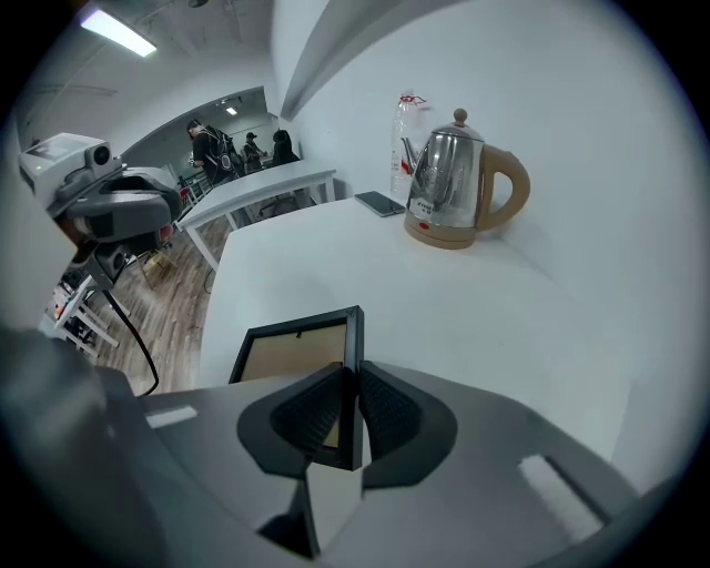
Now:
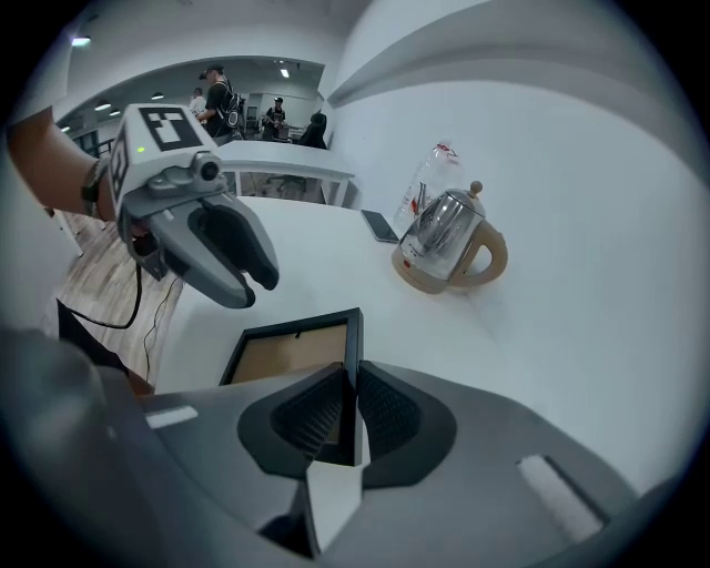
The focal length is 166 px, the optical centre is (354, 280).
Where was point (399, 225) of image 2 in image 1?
[399, 194]
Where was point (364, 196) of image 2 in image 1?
[353, 186]
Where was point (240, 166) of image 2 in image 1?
[229, 207]
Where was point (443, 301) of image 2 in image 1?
[476, 252]
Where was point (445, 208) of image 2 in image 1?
[437, 153]
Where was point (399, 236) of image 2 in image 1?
[404, 204]
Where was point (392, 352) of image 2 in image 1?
[444, 326]
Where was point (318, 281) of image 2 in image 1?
[335, 278]
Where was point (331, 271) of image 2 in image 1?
[345, 263]
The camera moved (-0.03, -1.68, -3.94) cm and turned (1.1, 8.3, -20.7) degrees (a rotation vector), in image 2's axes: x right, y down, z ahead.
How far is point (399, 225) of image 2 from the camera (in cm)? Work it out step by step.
In image 1: (399, 194)
Lens distortion: too large to triangulate
Depth by eye ≈ 53.0 cm
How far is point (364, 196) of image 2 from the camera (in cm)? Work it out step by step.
In image 1: (353, 186)
Lens distortion: too large to triangulate
Depth by eye ≈ 101.0 cm
